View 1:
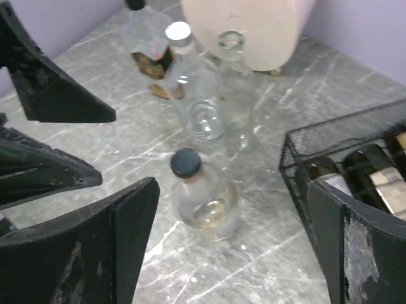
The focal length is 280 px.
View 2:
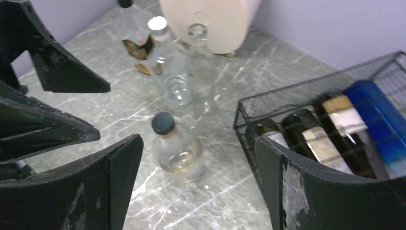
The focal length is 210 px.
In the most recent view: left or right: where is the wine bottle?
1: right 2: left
1
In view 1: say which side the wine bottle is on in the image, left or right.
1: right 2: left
1
